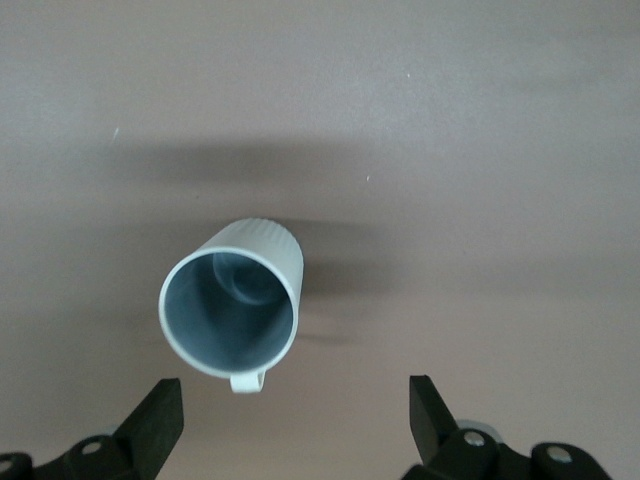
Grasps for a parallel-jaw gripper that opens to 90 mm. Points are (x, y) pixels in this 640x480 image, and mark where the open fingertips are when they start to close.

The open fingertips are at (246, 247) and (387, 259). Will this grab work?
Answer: No

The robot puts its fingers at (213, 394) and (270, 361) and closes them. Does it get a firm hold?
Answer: No

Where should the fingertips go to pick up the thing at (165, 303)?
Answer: [[170, 261], [308, 274]]

